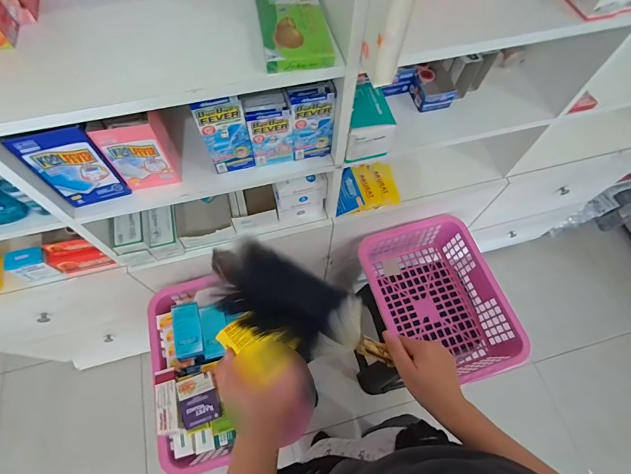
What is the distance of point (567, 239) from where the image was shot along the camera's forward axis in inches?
60.34

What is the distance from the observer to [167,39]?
634 millimetres

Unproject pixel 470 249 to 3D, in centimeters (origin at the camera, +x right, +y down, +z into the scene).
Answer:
(42.2, 3.4, 94.5)

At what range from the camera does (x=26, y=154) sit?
0.486 m

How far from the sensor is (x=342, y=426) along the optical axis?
127.1 centimetres

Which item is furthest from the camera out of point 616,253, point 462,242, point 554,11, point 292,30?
point 616,253

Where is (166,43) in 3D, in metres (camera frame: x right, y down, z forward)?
(-0.273, -0.354, 0.637)

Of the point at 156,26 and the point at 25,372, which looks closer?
the point at 156,26

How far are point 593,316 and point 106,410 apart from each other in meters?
2.079

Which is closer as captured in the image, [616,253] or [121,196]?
[121,196]

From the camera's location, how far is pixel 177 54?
654 millimetres

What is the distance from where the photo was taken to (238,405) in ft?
1.307

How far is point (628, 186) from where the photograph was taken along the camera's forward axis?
4.761ft

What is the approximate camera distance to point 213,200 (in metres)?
0.846

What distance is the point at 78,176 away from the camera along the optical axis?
556mm

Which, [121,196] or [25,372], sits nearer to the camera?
[121,196]

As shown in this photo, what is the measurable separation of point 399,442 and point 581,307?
1.573 meters

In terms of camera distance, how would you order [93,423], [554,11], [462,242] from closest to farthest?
1. [554,11]
2. [462,242]
3. [93,423]

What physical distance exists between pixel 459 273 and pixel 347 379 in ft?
1.961

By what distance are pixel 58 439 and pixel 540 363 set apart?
209.9 cm

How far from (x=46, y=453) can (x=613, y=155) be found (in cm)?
215.6

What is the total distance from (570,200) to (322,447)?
53.88 inches

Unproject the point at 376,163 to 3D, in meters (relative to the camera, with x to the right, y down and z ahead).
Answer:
(0.162, -0.194, 0.922)
